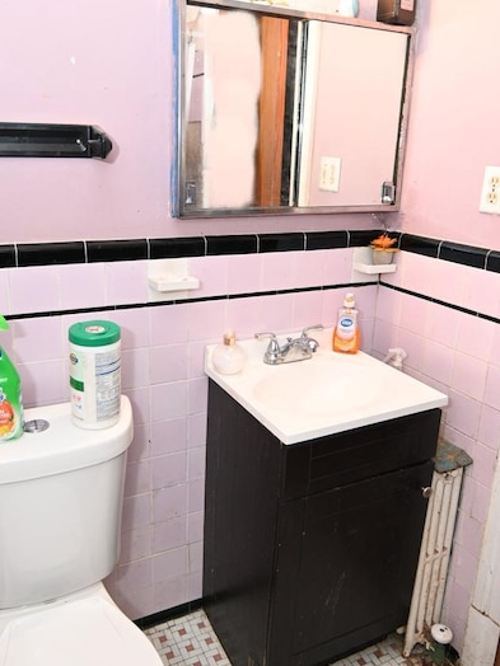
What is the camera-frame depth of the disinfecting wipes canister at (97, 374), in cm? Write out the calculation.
Edges: (94, 320), (94, 428)
Actual size across the view: about 23.5 cm
Apparent size = 428 - 320 = 108 px
Focal length: about 550 px
Depth = focal length * actual size / apparent size = 550 * 23.5 / 108 = 119.7 cm
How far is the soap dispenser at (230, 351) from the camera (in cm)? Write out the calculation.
Edges: (229, 331), (229, 376)
Actual size across the view: about 11.7 cm
Apparent size = 376 - 331 = 45 px
Depth = focal length * actual size / apparent size = 550 * 11.7 / 45 = 143.0 cm
